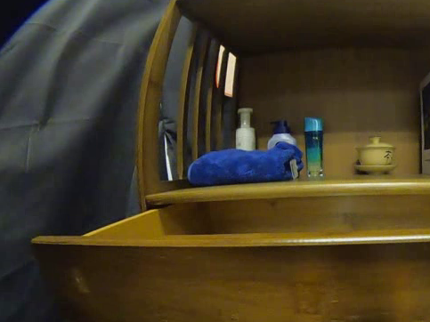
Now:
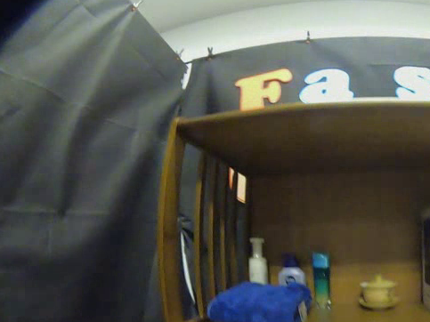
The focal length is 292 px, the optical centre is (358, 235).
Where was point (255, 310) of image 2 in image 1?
[242, 162]
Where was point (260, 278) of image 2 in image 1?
[247, 146]
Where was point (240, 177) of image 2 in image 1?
[230, 56]
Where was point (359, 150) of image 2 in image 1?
[357, 19]
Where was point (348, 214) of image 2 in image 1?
[342, 87]
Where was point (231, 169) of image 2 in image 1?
[222, 46]
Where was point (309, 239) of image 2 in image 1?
[300, 112]
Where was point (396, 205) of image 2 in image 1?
[393, 79]
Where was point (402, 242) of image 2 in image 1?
[399, 117]
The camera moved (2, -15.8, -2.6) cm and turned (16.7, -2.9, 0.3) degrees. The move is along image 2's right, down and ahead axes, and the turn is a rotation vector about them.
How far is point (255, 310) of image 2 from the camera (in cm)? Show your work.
Match in image 1: (242, 162)
Lens distortion: too large to triangulate
Depth by eye ≈ 50.1 cm
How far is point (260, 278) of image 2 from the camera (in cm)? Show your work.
Match in image 1: (247, 146)
Lens distortion: too large to triangulate
Depth by eye ≈ 70.6 cm
